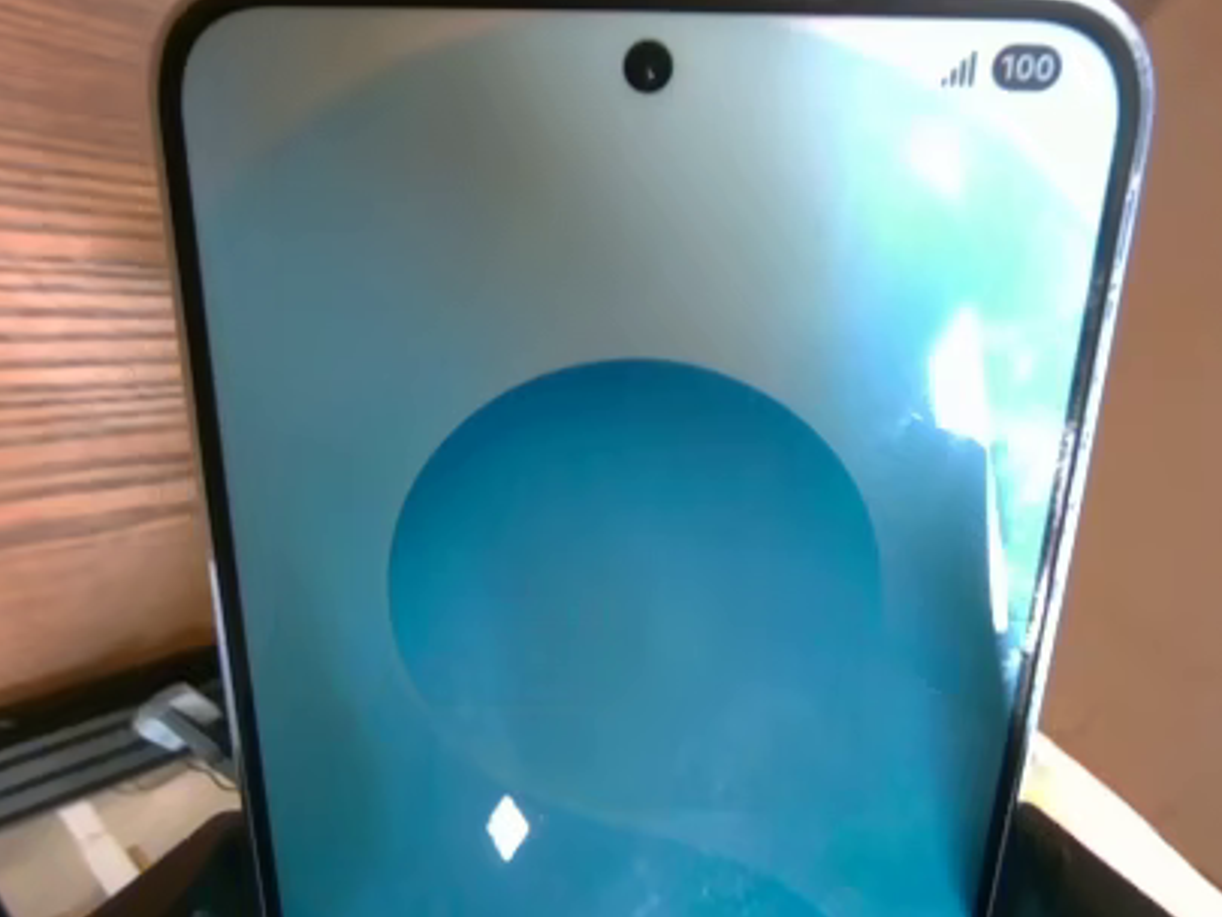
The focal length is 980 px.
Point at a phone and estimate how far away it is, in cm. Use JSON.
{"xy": [653, 251], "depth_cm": 7.0}
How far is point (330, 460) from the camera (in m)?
0.075
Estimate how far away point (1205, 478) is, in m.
0.769
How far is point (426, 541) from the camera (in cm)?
7.7
